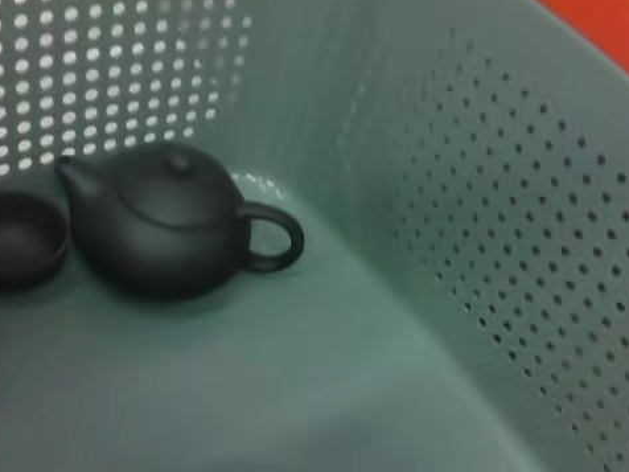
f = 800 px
**Estimate the camera's range to the spot at pixel (525, 348). In centimeters, please. Format: JSON**
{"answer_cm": 36.0}

**Any idea how far the spot at pixel (525, 348) is from the dark teapot near (168, 221) in centimeters? Format: JSON**
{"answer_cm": 16.8}

**Could you tell me how far apart the spot at pixel (420, 56) and the spot at pixel (15, 208) really are in centimeters? Format: JSON**
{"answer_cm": 19.2}

**What's the z-distance of the dark teapot near (168, 221) from the camera in centimeters? Format: JSON**
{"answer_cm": 34.7}

**What's the depth of the spot at pixel (15, 208) in this frame in centimeters? Format: JSON**
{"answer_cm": 36.0}

